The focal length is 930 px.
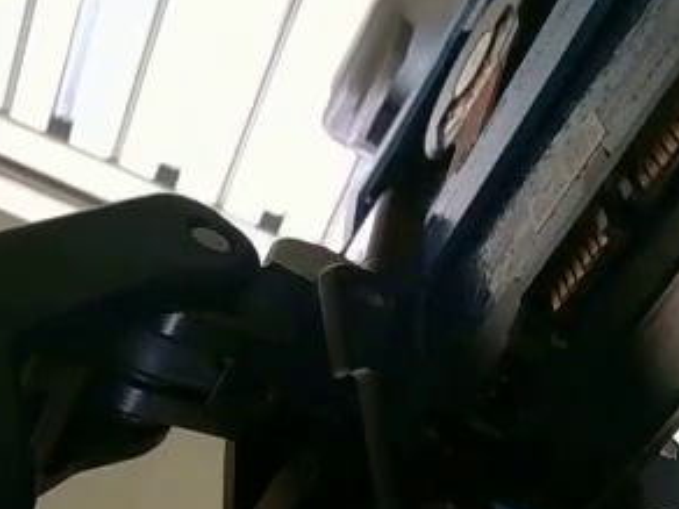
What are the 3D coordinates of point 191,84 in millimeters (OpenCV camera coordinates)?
(-50, -58, 328)

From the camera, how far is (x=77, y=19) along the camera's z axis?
32.4cm

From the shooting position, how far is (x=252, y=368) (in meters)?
0.109

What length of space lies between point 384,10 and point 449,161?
15.1cm

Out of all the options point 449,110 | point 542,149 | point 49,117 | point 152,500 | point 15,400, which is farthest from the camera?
point 152,500

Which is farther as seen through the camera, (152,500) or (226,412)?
(152,500)

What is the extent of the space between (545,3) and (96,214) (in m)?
0.081

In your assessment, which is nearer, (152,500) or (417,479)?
(417,479)

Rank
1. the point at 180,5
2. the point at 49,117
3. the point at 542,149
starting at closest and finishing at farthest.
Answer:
the point at 542,149
the point at 180,5
the point at 49,117

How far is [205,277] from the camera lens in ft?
0.351

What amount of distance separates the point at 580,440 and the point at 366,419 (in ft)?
0.103

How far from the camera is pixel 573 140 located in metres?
0.116

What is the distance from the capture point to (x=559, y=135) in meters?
0.119

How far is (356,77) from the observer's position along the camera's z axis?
1.024 ft

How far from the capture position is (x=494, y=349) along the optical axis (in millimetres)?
113

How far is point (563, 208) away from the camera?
0.111 m

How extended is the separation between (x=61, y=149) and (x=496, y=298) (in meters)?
0.263

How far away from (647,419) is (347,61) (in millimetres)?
226

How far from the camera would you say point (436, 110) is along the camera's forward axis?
0.176m

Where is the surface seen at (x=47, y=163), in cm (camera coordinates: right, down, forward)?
(-10.6, -3.3, 35.2)

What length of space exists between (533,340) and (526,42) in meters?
0.058

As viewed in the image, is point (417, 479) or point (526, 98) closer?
point (417, 479)

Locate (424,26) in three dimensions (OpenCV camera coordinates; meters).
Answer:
(0.027, -0.072, 0.297)
